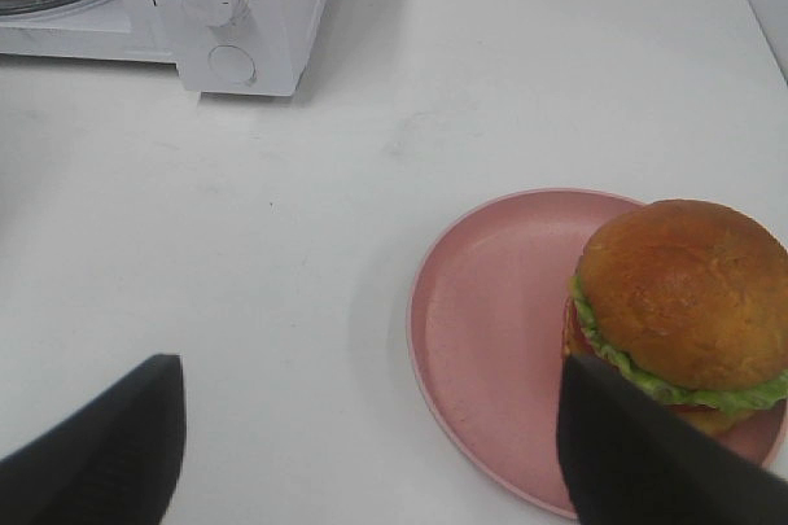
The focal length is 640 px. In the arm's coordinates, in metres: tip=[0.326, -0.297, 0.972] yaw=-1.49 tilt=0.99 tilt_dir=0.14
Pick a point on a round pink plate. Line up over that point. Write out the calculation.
Round pink plate: pixel (490, 320)
Going straight down, the gripper lands: below the image
Gap right in the image ≈ 0.055 m
Gap up in the image ≈ 0.135 m
Image right, in the arm's axes = (cos(yaw), sin(yaw)) = (cos(-1.49), sin(-1.49)) = (0.081, -0.997)
Image up, in the arm's axes = (-sin(yaw), cos(yaw)) = (0.997, 0.081)
Move = gap right × image right + gap up × image up = 0.055 × (0.081, -0.997) + 0.135 × (0.997, 0.081) = (0.139, -0.044) m
Goal = tip + move = (0.326, -0.297) + (0.139, -0.044) = (0.465, -0.341) m
Length of the move = √(0.139² + (-0.044)²) = 0.146 m
Lined up already (within 0.02 m)? 0.146 ≥ 0.02, so no
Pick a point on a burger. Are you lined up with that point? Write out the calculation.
Burger: pixel (683, 309)
Going straight down, the gripper lands: below the image
Gap right in the image ≈ 0.126 m
Gap up in the image ≈ 0.090 m
Image right, in the arm's axes = (cos(yaw), sin(yaw)) = (cos(-1.49), sin(-1.49)) = (0.081, -0.997)
Image up, in the arm's axes = (-sin(yaw), cos(yaw)) = (0.997, 0.081)
Move = gap right × image right + gap up × image up = 0.126 × (0.081, -0.997) + 0.090 × (0.997, 0.081) = (0.100, -0.118) m
Goal = tip + move = (0.326, -0.297) + (0.100, -0.118) = (0.426, -0.415) m
Length of the move = √(0.100² + (-0.118)²) = 0.155 m
Lined up (within 0.02 m)? 0.155 ≥ 0.02, so no
